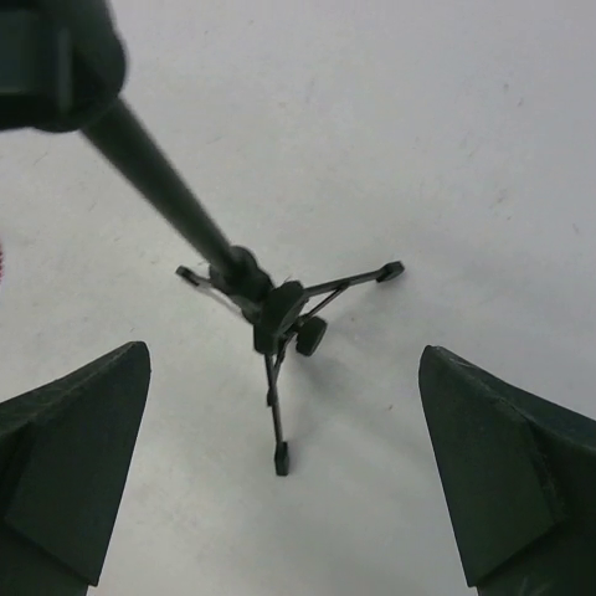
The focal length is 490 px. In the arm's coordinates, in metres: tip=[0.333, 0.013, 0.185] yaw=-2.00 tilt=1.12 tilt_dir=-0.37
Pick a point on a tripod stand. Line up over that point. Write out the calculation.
Tripod stand: at (277, 317)
Spot straight below the gripper: (316, 392)
Error right in the image ≈ -0.006 m
Error up in the image ≈ 0.019 m
Image right, in the arm's axes = (cos(yaw), sin(yaw)) = (cos(-2.00), sin(-2.00)) = (-0.416, -0.909)
Image up, in the arm's axes = (-sin(yaw), cos(yaw)) = (0.909, -0.416)
Move = error right × image right + error up × image up = -0.006 × (-0.416, -0.909) + 0.019 × (0.909, -0.416) = (0.020, -0.002) m
New position = tip + move = (0.333, 0.013) + (0.020, -0.002) = (0.353, 0.011) m
Distance to move = √(0.020² + (-0.002)²) = 0.02010 m
Lined up before moving (within 0.02 m)? 0.02010 ≥ 0.02, so no
